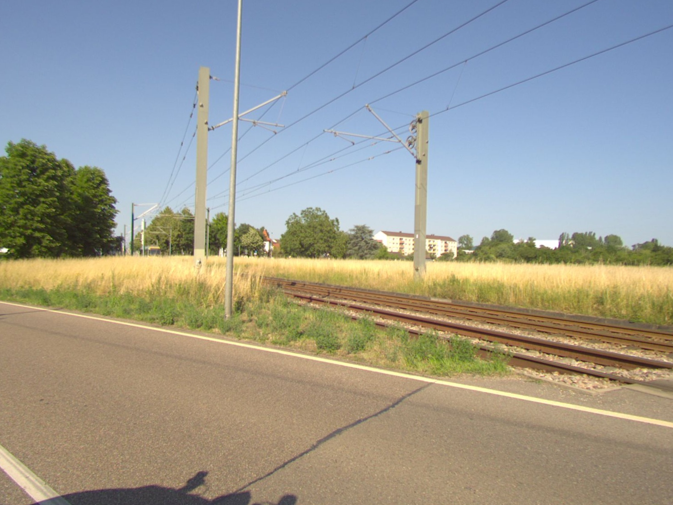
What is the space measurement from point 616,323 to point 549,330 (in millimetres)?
2381

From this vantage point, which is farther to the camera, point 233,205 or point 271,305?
point 271,305

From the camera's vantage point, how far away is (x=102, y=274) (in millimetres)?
15844

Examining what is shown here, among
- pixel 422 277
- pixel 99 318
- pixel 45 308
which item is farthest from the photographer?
pixel 422 277

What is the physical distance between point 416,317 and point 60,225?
37.8 metres

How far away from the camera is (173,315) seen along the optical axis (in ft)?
30.5

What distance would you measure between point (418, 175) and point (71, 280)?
1419 cm

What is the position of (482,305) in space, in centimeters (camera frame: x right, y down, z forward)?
(453, 161, 1448)

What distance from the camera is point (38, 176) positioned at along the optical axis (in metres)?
36.9

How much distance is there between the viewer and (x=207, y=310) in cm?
999

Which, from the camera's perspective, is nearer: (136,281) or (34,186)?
(136,281)

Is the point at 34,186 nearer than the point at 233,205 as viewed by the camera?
No

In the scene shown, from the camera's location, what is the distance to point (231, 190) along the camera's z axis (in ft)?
29.7

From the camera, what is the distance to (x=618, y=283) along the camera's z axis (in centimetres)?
1199

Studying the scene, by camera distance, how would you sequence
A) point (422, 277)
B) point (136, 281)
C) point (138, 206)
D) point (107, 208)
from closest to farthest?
1. point (136, 281)
2. point (422, 277)
3. point (107, 208)
4. point (138, 206)

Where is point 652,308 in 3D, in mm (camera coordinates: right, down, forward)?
(7159, 1229, 10901)

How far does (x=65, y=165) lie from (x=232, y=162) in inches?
1879

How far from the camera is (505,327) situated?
981 cm

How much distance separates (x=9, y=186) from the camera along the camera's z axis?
33.6 metres

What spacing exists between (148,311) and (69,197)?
40086mm

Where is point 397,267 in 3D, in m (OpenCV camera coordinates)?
(3.02, 0.73, 22.87)

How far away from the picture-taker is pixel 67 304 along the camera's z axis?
1225 cm

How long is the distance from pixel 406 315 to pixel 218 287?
4.71m
